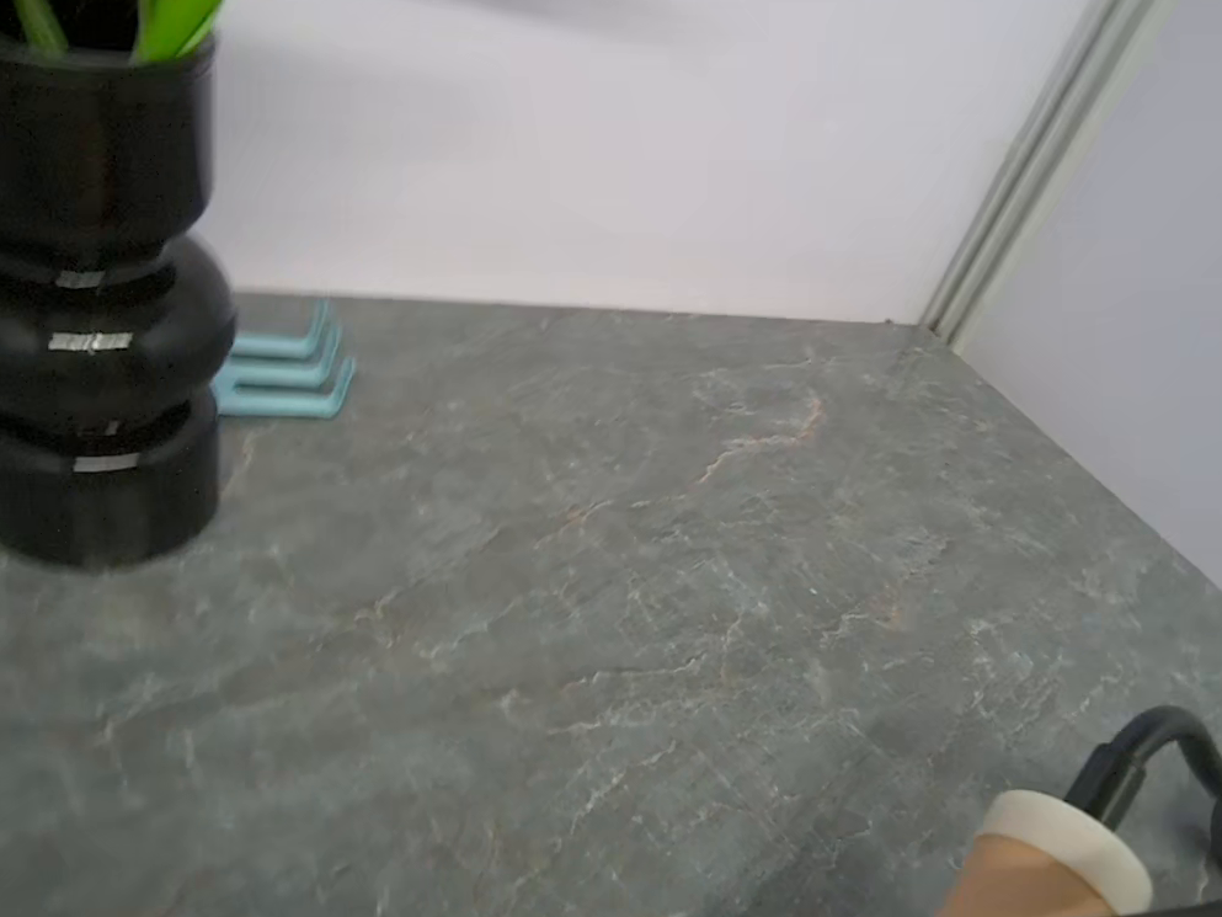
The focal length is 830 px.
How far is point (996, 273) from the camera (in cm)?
78.0
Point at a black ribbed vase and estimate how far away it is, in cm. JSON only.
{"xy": [68, 310], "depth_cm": 26.9}
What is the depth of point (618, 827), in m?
0.314
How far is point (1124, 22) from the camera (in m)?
0.660
